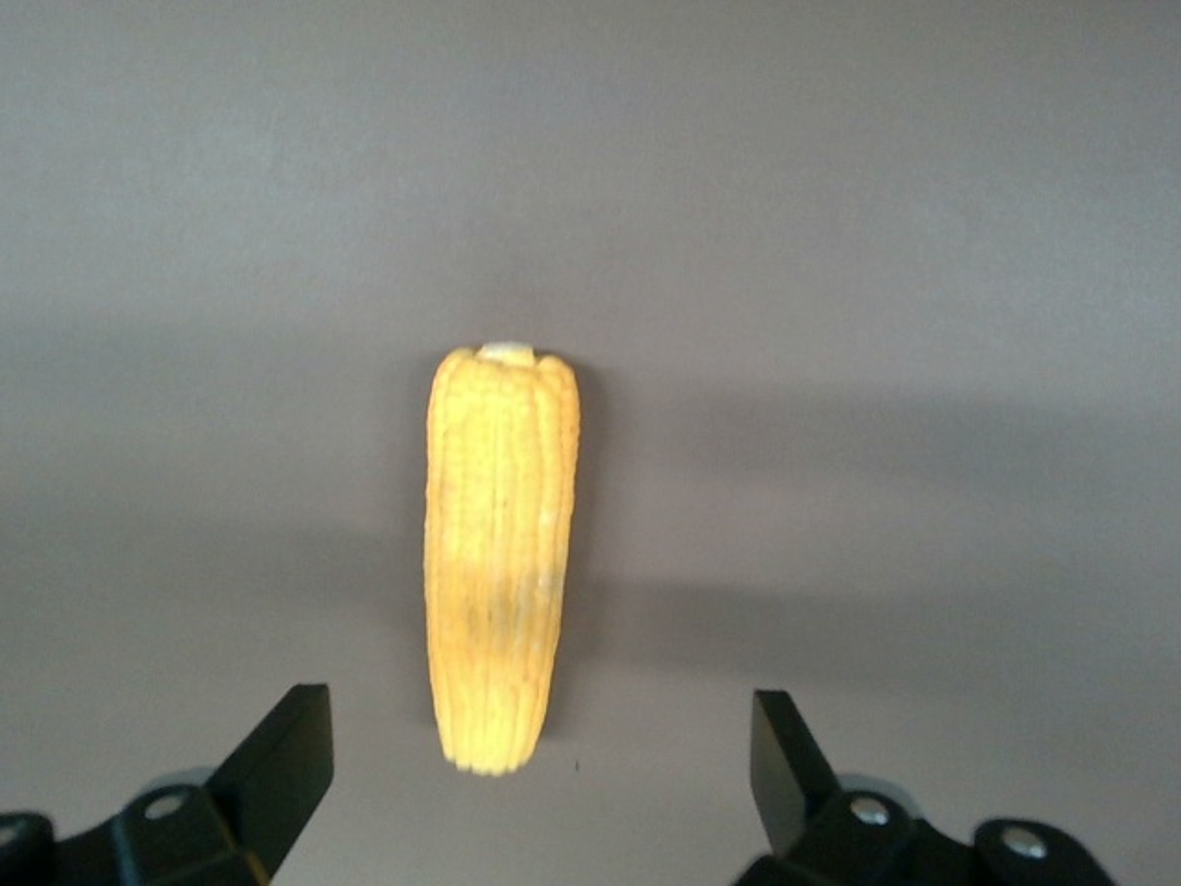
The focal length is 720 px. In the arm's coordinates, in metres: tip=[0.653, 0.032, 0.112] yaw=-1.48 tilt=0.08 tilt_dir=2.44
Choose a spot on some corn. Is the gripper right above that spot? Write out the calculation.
Corn: pixel (501, 556)
Spot straight below the gripper: (581, 550)
Error right in the image ≈ -0.023 m
Error up in the image ≈ 0.012 m
Image right, in the arm's axes = (cos(yaw), sin(yaw)) = (cos(-1.48), sin(-1.48)) = (0.091, -0.996)
Image up, in the arm's axes = (-sin(yaw), cos(yaw)) = (0.996, 0.091)
Move = error right × image right + error up × image up = -0.023 × (0.091, -0.996) + 0.012 × (0.996, 0.091) = (0.010, 0.024) m
Target = tip + move = (0.653, 0.032) + (0.010, 0.024) = (0.663, 0.056) m
Length of the move = √(0.010² + 0.024²) = 0.026 m
Lined up (within 0.02 m)? 0.026 ≥ 0.02, so no
